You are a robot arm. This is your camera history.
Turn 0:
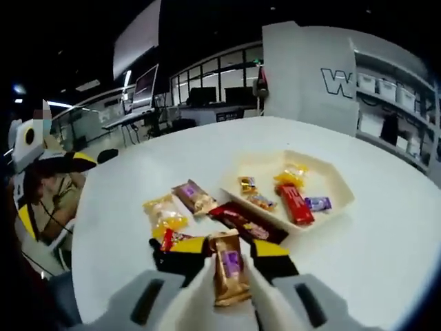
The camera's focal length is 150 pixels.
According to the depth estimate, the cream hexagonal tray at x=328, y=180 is 22.2 centimeters from the camera.
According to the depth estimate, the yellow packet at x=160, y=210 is 17.2 centimeters from the camera.
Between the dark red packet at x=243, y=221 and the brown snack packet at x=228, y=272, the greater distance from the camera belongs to the dark red packet.
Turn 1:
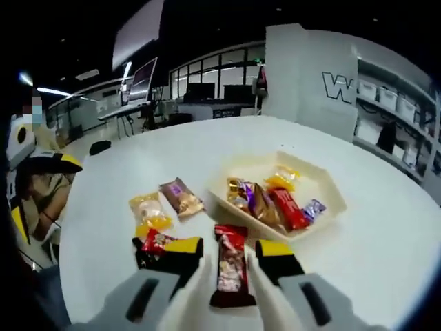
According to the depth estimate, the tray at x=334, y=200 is 17.6 centimeters from the camera.
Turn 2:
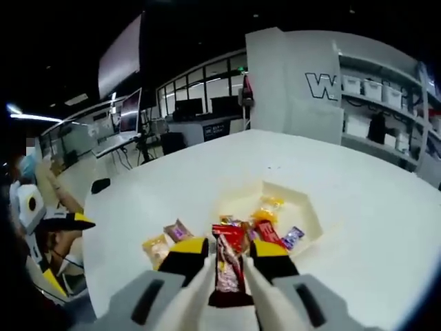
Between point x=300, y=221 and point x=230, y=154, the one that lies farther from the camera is point x=230, y=154.
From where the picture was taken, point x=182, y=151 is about 71.2 centimeters away.
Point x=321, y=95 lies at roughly 176.2 centimeters from the camera.
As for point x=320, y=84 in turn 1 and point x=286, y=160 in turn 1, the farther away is point x=320, y=84 in turn 1.
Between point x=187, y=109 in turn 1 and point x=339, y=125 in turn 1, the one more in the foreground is point x=339, y=125 in turn 1.
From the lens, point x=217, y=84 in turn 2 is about 339.9 centimeters away.
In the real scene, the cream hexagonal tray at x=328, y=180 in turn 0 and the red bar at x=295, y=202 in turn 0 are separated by 11.6 centimeters, point to point.
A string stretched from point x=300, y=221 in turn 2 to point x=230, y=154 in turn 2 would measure 43.2 centimeters.
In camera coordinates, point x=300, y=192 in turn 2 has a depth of 28.4 centimeters.
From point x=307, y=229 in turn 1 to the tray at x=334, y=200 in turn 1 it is 7.8 centimeters.
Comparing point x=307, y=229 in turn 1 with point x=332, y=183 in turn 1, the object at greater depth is point x=332, y=183 in turn 1.
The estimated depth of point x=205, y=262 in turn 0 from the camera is 7.1 centimeters.
